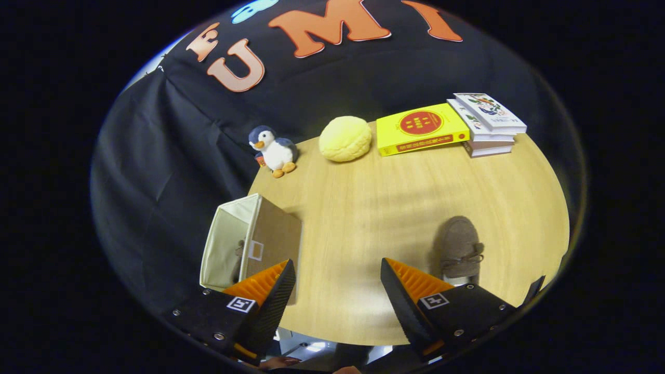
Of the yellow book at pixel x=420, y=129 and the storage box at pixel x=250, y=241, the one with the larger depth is the yellow book.
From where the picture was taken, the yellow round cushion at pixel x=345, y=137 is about 442 millimetres away.
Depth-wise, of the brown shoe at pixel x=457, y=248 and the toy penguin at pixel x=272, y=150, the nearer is the brown shoe.
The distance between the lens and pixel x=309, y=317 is 296 millimetres.
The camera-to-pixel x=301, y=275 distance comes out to 373 millimetres.
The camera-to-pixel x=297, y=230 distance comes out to 426 millimetres.
